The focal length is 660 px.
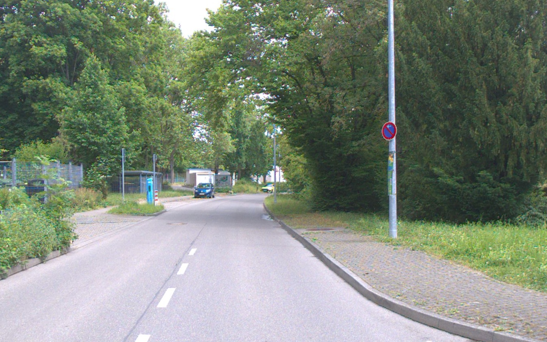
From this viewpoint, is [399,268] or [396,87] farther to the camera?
[396,87]

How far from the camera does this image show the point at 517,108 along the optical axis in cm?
1700

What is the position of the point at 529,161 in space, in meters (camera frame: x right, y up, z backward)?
(6.87, 0.23, -17.84)

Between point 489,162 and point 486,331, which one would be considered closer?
point 486,331

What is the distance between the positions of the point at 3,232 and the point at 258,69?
60.1ft

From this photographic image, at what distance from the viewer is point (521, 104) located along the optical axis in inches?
684

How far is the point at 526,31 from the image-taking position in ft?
56.1

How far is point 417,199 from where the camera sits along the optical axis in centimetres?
2341

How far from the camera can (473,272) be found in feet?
33.7

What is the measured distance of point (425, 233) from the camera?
1586cm

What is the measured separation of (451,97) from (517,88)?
2.21 m

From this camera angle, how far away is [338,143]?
29681 millimetres

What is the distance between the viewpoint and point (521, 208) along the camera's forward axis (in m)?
19.2

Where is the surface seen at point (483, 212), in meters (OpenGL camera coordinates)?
(6.02, -1.13, -19.03)

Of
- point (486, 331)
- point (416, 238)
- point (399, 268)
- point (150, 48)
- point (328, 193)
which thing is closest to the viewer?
point (486, 331)

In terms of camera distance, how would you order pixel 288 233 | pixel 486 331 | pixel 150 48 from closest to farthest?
pixel 486 331
pixel 288 233
pixel 150 48

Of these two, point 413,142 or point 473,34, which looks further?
point 413,142

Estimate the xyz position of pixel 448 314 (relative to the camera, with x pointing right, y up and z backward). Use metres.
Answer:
(1.99, -1.55, -7.49)

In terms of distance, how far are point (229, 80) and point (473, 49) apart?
11889 millimetres

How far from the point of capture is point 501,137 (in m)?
17.5

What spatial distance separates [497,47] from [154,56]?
47.5 meters

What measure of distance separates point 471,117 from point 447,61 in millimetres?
1629

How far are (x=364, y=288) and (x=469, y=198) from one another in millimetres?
10170
